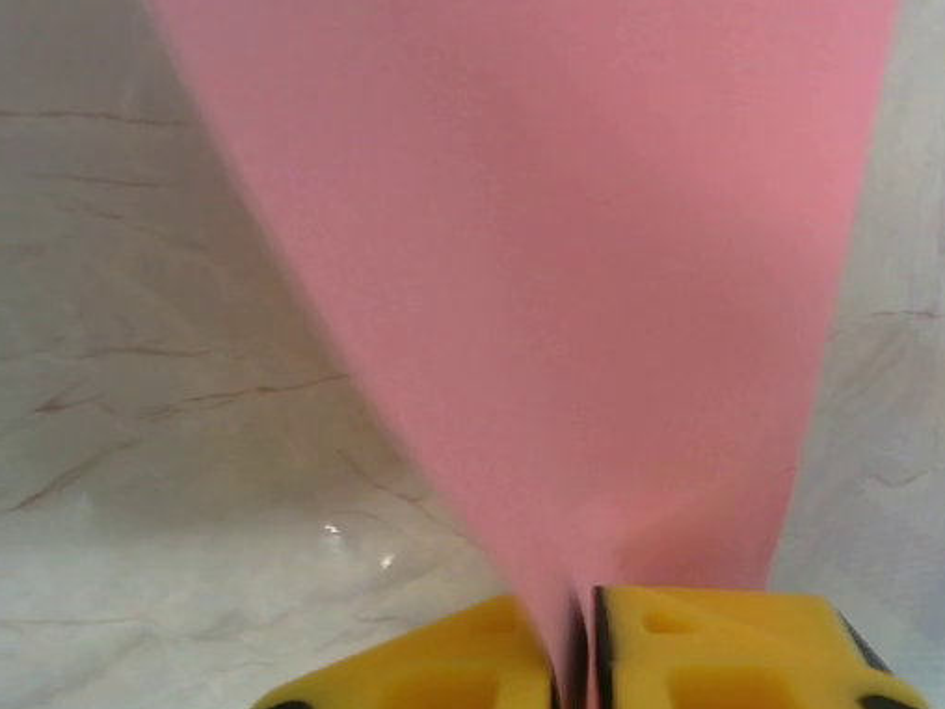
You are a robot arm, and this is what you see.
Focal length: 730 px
To line the hand up with the pink paper sheet @ column 542, row 142, how far left or right, and how far up or down? No need to be exact.
0.01 m left / 0.05 m up.

distance camera the pink paper sheet @ column 542, row 142
No need to be exact.
Approximately 0.10 m.

